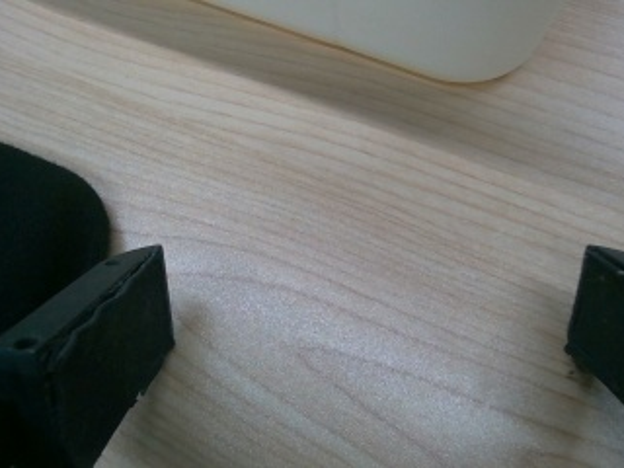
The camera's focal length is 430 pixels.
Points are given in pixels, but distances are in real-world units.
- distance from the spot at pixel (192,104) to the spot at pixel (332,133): 1.7 inches.
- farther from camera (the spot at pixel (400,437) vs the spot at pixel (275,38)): The spot at pixel (275,38).
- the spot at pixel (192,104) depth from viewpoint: 5.1 inches.
